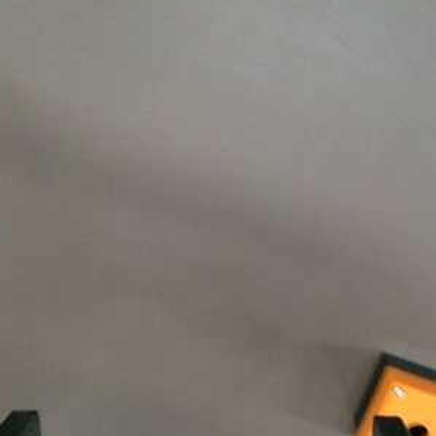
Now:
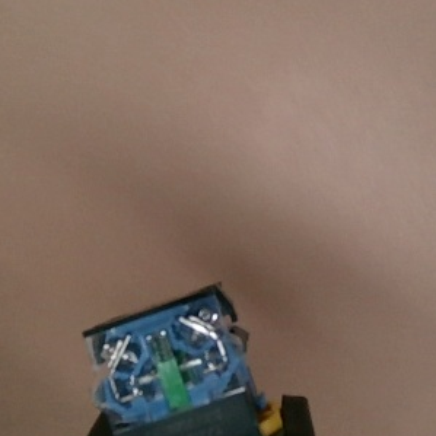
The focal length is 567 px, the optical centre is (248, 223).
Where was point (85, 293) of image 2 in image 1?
[112, 97]
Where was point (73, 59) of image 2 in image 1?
out of view
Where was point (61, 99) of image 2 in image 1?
out of view
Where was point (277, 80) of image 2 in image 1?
out of view
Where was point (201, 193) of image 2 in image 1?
out of view
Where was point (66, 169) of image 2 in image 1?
out of view
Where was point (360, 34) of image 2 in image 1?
out of view
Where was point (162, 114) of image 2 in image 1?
out of view
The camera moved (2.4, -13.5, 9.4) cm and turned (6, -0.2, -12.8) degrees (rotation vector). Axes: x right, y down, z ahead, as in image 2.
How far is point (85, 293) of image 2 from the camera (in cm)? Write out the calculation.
Same point in image 1: (112, 97)
Lens distortion: small
Without the rotation = (112, 97) rotated by (-6, 0.2, 12.8) degrees = (141, 132)
Shift in y = 132 - 293 = -161 px
Pixels from centre = 132 - 223 = -91 px
Depth = (focal length * move down - pixels from centre * move ahead) / shift = (567 * (-13.5) - (-91) * 9.4) / (-161) = (-7654.5 - (-855.4)) / (-161) = -6799.1 / (-161) = 42.2 cm
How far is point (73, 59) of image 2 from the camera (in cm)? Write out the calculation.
Same point in image 1: out of view, so can't triangulate
Depth ~ 40.1 cm
